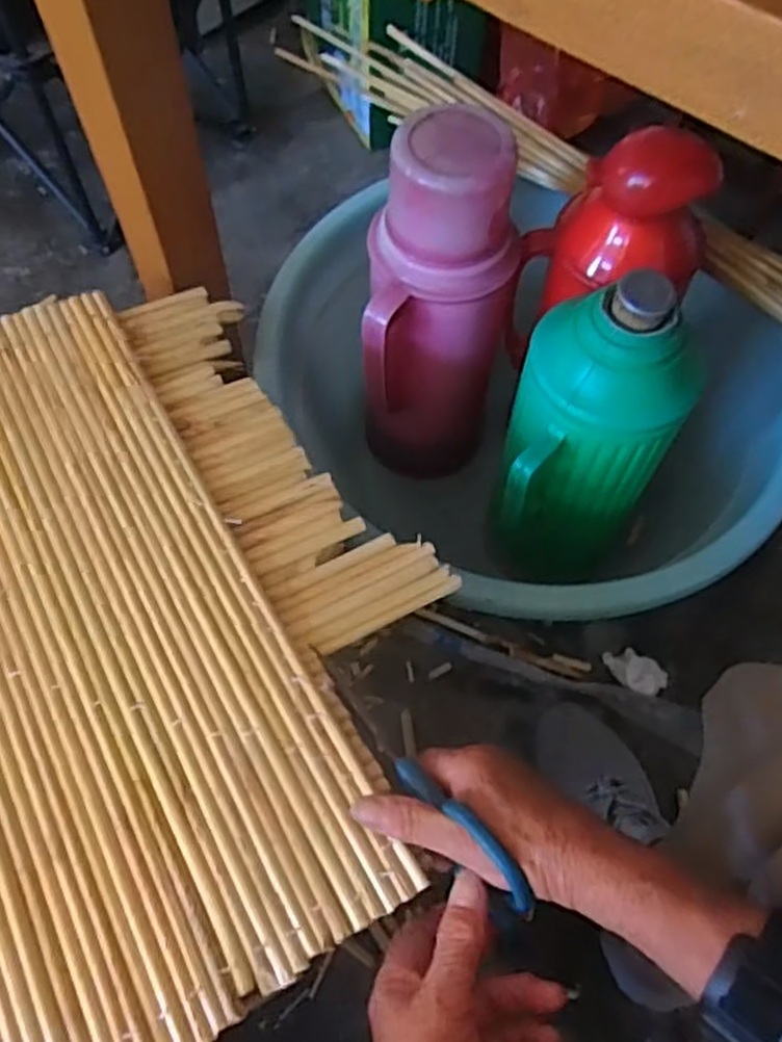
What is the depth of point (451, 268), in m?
0.635
